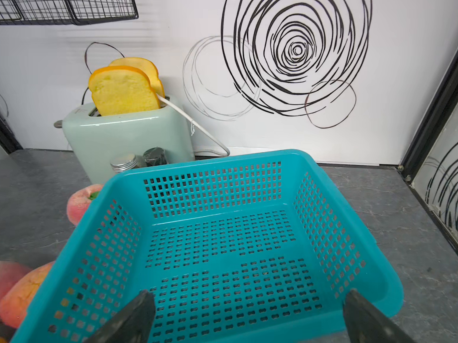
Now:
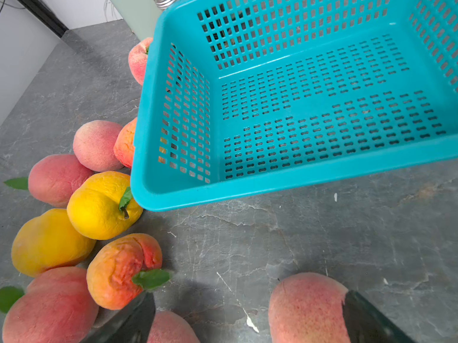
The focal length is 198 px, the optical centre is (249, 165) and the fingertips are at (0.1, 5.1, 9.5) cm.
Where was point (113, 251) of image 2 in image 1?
out of view
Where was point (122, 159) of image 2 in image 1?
[5, 317]
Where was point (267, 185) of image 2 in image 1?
out of view
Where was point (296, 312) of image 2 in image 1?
out of view
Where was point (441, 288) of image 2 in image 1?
out of view
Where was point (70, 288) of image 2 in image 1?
out of view
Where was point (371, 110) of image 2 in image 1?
[269, 272]
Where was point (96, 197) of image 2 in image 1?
out of view
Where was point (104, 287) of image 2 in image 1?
out of view
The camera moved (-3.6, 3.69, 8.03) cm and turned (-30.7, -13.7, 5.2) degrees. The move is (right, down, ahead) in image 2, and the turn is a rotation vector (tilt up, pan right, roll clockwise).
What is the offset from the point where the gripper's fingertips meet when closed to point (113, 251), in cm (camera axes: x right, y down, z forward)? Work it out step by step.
In image 1: out of view, so can't triangulate
Estimated depth ≈ 19.7 cm
Right of the camera ≈ -13.6 cm
Down from the camera ≈ 8.0 cm
From the fingertips = (right, down, depth) - fingertips = (-13.6, 8.0, 19.7) - (0.1, 5.1, 9.5) = (-13.7, 2.9, 10.2) cm
If I closed now, would that point be between the fingertips? no
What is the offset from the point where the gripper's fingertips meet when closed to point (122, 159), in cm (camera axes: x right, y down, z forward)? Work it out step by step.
In image 1: (5, 317)
Lens distortion: small, but non-square pixels can throw off triangulation
Estimated depth ≈ 25.7 cm
Right of the camera = (x - centre x) · depth / focal length = (122 - 249) · 25.7 / 198 = -16.5 cm
Down from the camera = (y - centre y) · depth / focal length = (159 - 165) · 25.7 / 198 = -0.8 cm
From the fingertips = (right, down, depth) - fingertips = (-16.5, -0.8, 25.7) - (0.1, 5.1, 9.5) = (-16.6, -5.9, 16.2) cm
If I closed now, would that point be between the fingertips? no
